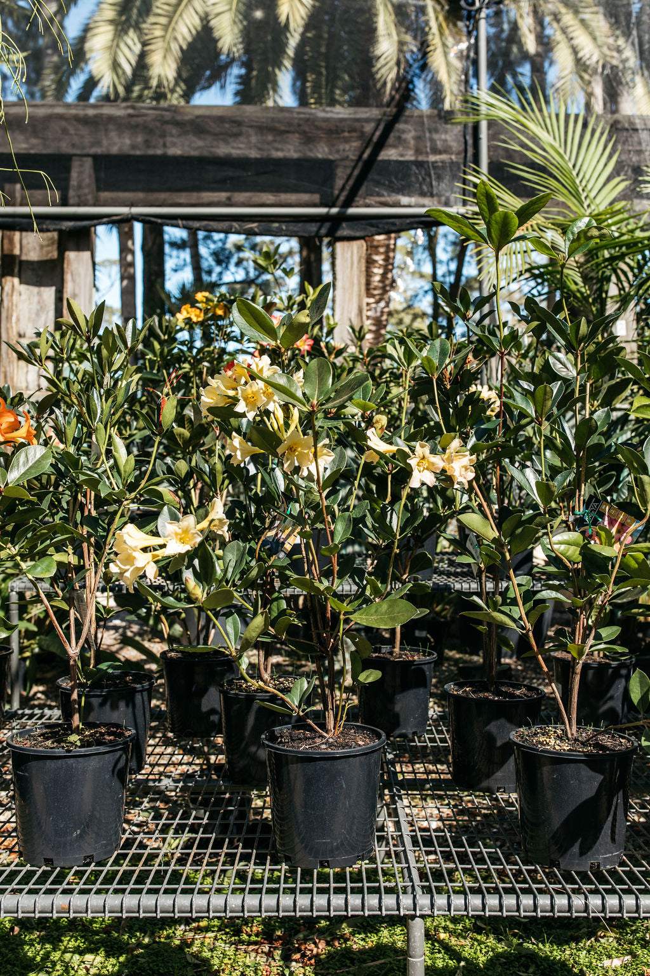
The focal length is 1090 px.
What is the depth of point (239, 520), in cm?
233.1
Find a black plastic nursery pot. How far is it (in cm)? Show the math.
Position in the image: (322, 800)
Endpoints: (305, 724), (329, 867)
Span in pixels = √((329 − 305)² + (867 − 724)²) = 145 px
Real span ≈ 23.5 cm
Distance from the camera = focal length × real span ÷ span in pixels = 1090 × 23.5 ÷ 145 = 176.7 cm
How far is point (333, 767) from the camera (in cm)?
176.6
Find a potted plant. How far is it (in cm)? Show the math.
Position in the image: (322, 573)
Endpoints: (287, 315), (334, 866)
Span in pixels = √((334 − 287)² + (866 − 315)²) = 553 px
Real span ≈ 90.1 cm
Distance from the camera = focal length × real span ÷ span in pixels = 1090 × 90.1 ÷ 553 = 177.6 cm
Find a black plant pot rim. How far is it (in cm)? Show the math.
Position in the image: (63, 752)
Endpoints: (7, 742), (132, 742)
Span in pixels = 132 − 7 = 125 px
Real span ≈ 21.0 cm
Distance from the camera = focal length × real span ÷ span in pixels = 1090 × 21.0 ÷ 125 = 183.1 cm
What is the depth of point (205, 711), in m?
2.534
